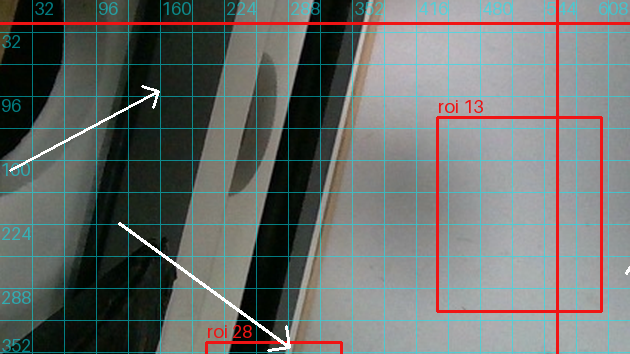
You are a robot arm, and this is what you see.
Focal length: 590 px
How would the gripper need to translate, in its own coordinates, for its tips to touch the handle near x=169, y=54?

3.9 centimetres to the left; 2.9 centimetres up; 1.6 centimetres forward.

